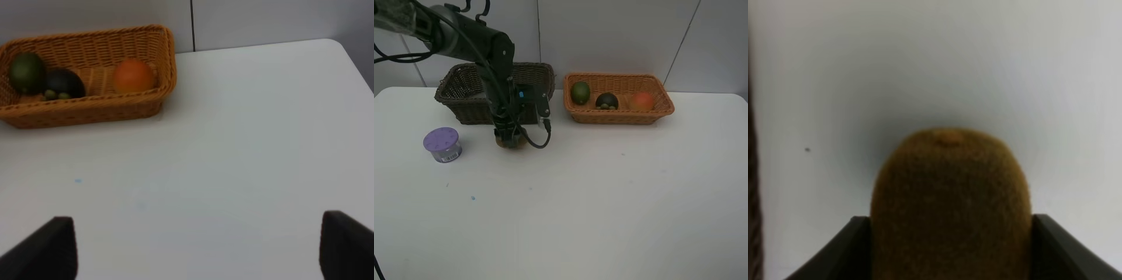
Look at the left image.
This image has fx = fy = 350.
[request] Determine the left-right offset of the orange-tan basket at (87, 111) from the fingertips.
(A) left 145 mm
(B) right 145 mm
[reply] A
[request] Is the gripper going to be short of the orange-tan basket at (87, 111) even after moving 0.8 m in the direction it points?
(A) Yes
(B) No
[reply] B
